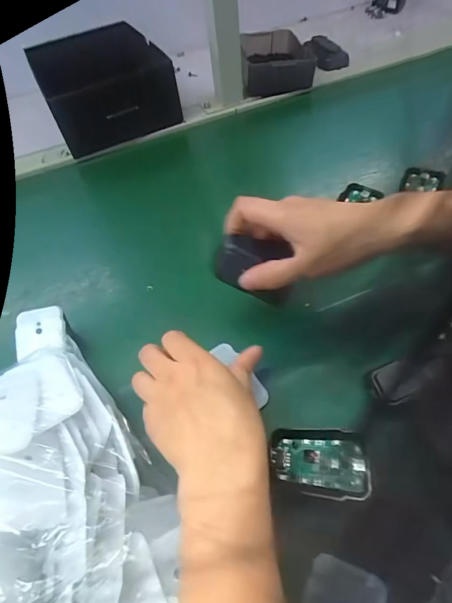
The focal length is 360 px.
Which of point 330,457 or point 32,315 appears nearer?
point 330,457

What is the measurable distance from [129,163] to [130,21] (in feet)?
1.832

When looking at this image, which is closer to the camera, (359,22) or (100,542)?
(100,542)

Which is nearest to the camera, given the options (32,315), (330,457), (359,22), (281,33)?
(330,457)

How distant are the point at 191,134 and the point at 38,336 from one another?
0.407 metres

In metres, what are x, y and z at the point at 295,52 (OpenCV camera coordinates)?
(0.125, -0.443, 0.645)

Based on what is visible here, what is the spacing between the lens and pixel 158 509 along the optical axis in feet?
0.804

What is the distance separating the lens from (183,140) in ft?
1.924

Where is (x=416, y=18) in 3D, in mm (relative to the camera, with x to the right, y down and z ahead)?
(378, -562, 721)

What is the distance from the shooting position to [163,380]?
0.851 ft

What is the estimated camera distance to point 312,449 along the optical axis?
0.263 metres

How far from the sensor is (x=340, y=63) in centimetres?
63.9

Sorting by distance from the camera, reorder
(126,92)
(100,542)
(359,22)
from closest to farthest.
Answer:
(100,542) → (126,92) → (359,22)

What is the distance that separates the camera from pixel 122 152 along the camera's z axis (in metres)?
0.549

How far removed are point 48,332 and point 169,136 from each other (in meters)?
0.384

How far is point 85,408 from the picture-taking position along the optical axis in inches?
10.76

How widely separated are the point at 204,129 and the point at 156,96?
8.8cm

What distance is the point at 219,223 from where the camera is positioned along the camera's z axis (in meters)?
0.814

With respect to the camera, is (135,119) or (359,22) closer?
(135,119)

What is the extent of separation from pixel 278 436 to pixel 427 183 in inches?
13.24

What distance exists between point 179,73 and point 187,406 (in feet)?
2.253

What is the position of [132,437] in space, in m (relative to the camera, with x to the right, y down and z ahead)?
(-0.068, 0.099, 0.265)

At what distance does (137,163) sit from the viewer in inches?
22.84
